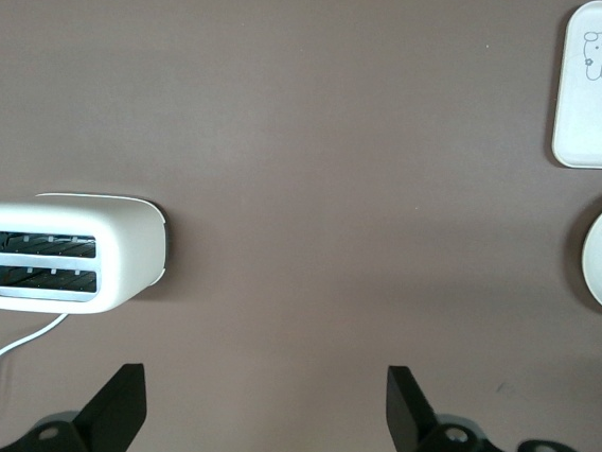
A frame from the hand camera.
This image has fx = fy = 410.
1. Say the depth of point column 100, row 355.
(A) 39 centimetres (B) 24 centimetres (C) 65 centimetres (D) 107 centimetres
(C)
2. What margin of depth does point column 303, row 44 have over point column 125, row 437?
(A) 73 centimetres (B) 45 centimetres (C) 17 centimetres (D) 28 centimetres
(B)
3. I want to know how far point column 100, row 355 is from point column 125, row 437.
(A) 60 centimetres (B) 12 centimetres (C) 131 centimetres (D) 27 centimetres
(A)
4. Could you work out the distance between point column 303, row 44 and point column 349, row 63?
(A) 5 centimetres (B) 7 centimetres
(B)
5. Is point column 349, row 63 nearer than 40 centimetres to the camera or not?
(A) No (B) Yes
(A)
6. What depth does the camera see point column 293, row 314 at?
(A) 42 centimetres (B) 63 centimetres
(B)
